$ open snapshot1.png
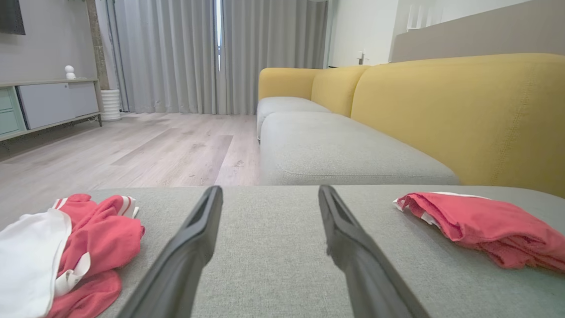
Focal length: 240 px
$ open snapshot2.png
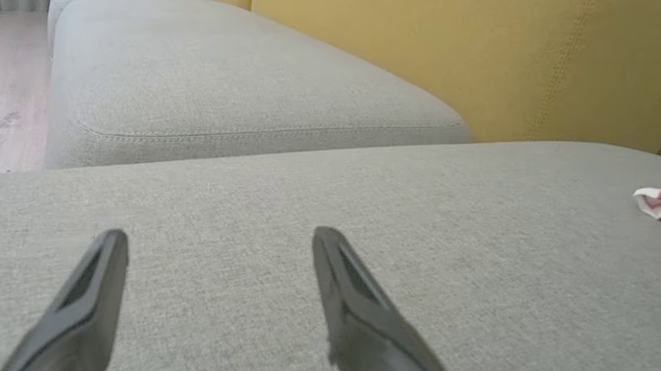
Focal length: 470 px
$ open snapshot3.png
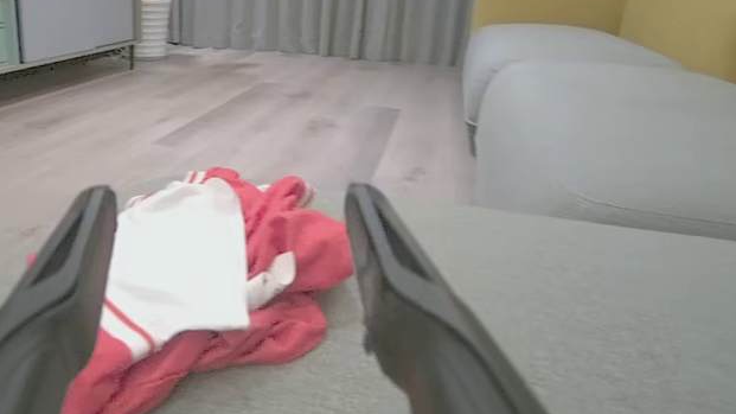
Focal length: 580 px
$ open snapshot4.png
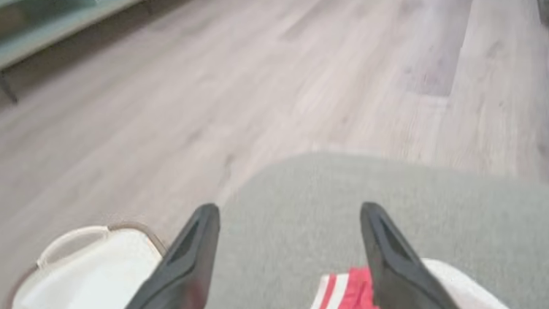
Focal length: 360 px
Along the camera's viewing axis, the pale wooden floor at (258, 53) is 148 cm out.
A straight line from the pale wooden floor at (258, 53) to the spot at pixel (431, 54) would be 66 cm long.
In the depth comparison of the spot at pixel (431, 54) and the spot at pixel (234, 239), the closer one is the spot at pixel (234, 239).
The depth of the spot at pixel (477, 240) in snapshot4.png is 24 cm.
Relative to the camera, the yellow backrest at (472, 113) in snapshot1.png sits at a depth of 76 cm.
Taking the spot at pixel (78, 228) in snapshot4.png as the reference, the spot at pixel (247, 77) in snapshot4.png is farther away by 49 cm.
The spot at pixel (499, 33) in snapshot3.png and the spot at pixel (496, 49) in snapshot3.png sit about 37 cm from each other.
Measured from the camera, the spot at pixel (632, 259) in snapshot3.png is 47 cm away.
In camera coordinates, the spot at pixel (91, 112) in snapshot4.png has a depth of 128 cm.
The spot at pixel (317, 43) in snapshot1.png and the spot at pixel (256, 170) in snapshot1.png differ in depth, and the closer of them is the spot at pixel (256, 170) in snapshot1.png.
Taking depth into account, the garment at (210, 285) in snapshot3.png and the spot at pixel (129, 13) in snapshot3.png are 291 cm apart.
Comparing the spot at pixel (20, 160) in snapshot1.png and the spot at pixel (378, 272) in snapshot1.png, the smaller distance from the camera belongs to the spot at pixel (378, 272) in snapshot1.png.
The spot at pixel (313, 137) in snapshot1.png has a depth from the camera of 92 cm.
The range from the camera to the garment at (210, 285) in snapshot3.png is 30 cm.
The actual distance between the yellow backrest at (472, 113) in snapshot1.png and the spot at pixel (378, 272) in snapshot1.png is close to 90 cm.
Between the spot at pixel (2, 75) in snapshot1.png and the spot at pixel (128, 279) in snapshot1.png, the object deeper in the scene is the spot at pixel (2, 75) in snapshot1.png.
